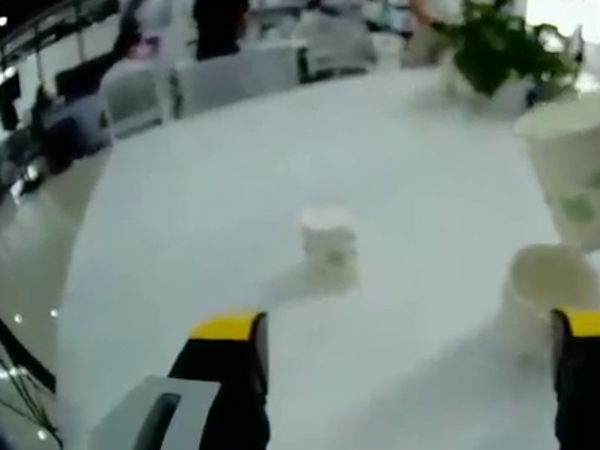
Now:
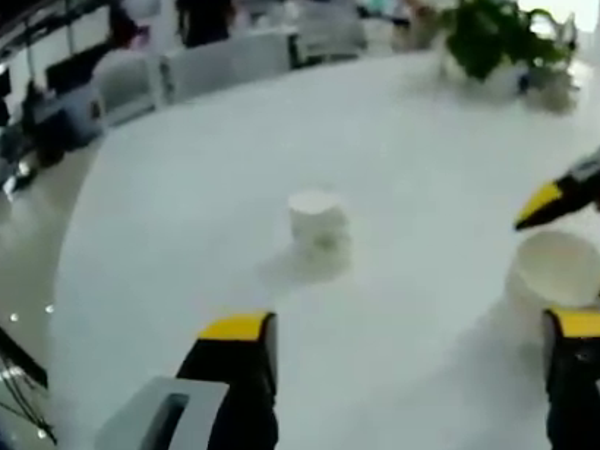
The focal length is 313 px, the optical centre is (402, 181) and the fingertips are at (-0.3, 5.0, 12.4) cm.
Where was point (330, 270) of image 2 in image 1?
[339, 285]
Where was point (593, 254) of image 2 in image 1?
[591, 265]
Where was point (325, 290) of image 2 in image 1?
[333, 304]
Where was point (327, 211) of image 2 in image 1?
[336, 228]
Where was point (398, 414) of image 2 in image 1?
[401, 421]
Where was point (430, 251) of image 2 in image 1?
[435, 266]
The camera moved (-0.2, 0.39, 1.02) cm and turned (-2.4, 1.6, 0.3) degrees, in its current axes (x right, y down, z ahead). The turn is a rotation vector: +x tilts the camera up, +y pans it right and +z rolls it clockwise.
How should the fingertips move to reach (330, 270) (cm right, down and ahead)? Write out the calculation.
In image 1: (339, 285)
Lens distortion: small
Corrected for the turn = (339, 285) rotated by (2.4, -1.6, -0.3) degrees = (331, 272)
Disparity in y = 272 - 270 = 2 px, too small to triangulate
Estimated depth: about 31.1 cm
Right of the camera: about -7.6 cm
Down from the camera: about 9.3 cm
Offset = (right, down, depth) - fingertips = (-7.6, 9.3, 31.1) - (-0.3, 5.0, 12.4) = (-7.3, 4.3, 18.7) cm
Would the fingertips close on that exact spot? no
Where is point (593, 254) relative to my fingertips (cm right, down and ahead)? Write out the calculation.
In image 1: (591, 265)
Lens distortion: too large to triangulate
Estimated depth: about 20.2 cm
Right of the camera: about 14.5 cm
Down from the camera: about 5.6 cm
Offset = (right, down, depth) - fingertips = (14.5, 5.6, 20.2) - (-0.3, 5.0, 12.4) = (14.8, 0.6, 7.8) cm
Would the fingertips close on that exact spot? no
